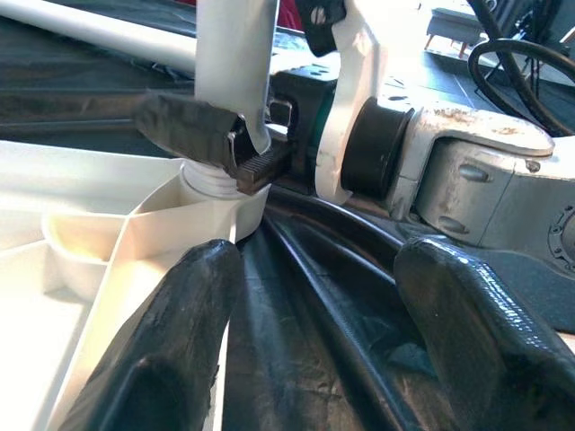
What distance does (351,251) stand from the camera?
0.738 ft

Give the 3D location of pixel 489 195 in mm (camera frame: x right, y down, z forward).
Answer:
(72, -6, 134)

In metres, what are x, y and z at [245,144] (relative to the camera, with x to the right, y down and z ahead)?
(-0.019, -0.028, 0.152)

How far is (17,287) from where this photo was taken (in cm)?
15.7

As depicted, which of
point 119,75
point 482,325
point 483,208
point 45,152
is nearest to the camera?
point 482,325

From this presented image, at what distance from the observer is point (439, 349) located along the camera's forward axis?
0.257ft

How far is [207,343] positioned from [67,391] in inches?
3.25

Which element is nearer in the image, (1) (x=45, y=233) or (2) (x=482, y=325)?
(2) (x=482, y=325)

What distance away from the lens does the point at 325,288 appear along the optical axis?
0.657ft

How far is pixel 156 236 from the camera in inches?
7.04

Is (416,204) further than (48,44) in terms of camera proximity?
No

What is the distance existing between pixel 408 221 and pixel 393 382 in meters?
0.077

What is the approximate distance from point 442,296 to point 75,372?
4.91 inches

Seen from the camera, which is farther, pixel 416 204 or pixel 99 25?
pixel 99 25

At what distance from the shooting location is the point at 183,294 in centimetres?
7.1

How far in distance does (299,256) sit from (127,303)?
0.095 meters

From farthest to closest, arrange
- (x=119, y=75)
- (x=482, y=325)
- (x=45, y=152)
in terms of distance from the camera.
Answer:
1. (x=119, y=75)
2. (x=45, y=152)
3. (x=482, y=325)

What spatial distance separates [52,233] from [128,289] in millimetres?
42

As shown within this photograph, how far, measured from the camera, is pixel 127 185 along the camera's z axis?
0.208 m

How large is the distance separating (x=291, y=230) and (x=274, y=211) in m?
0.019

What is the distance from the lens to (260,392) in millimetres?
157

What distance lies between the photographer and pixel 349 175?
157mm

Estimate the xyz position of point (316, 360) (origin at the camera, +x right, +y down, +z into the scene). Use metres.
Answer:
(0.011, 0.070, 0.172)
